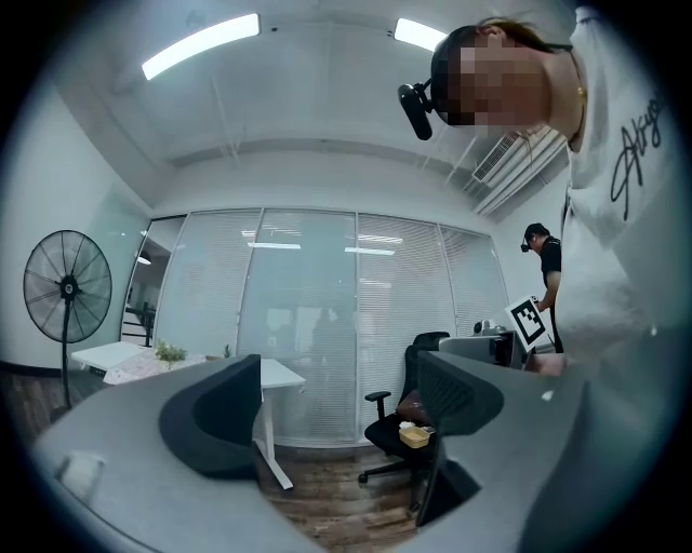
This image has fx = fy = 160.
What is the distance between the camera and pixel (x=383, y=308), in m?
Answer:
1.523 metres
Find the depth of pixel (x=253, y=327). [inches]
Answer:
52.1 inches
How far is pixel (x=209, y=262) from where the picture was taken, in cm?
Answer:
145.7 centimetres
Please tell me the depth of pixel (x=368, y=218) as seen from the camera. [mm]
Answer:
1830 millimetres
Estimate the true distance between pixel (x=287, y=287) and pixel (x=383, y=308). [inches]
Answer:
36.6 inches
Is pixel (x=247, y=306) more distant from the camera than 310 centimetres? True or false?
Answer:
False
